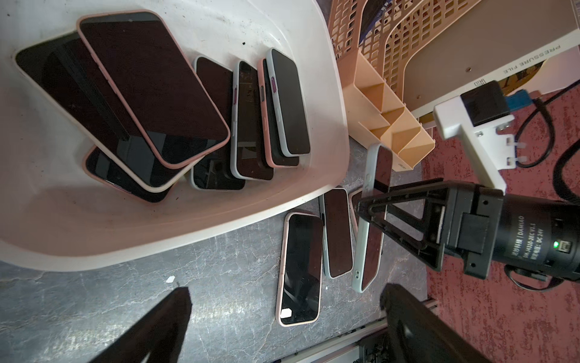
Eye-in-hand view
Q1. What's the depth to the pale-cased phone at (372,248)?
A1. 22.7 centimeters

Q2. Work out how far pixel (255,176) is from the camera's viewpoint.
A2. 26.9 centimeters

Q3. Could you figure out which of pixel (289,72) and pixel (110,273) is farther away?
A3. pixel (289,72)

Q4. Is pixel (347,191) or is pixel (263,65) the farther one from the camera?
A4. pixel (347,191)

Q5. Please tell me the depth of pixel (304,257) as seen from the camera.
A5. 32.0 centimeters

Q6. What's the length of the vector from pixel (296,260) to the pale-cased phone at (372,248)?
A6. 12.4 centimeters

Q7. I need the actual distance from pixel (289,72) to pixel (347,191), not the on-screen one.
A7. 23.8 centimeters

